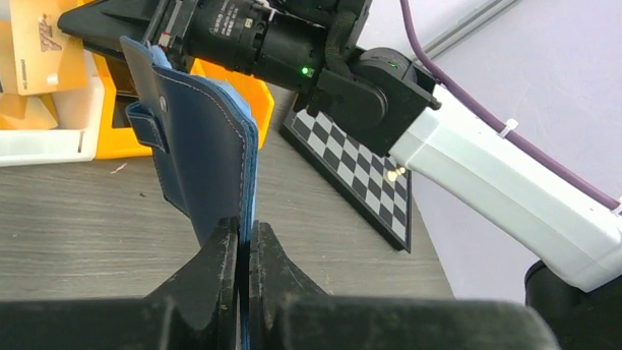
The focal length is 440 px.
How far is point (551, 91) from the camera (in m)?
0.794
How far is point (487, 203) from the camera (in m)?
0.326
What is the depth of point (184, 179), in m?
0.181
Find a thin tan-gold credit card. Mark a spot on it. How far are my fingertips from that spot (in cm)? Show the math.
Where the fingertips would meet: at (239, 229), depth: about 14.9 cm
Thin tan-gold credit card: at (50, 51), depth: about 34.7 cm
Forward = object depth - fingertip depth = 34.7 - 14.9 = 19.8 cm
Right of the fingertips: about -15.5 cm
Down from the fingertips: about -11.7 cm
Straight-line distance = sqrt(forward^2 + right^2 + down^2) = sqrt(19.8^2 + (-15.5)^2 + (-11.7)^2) = 27.7 cm
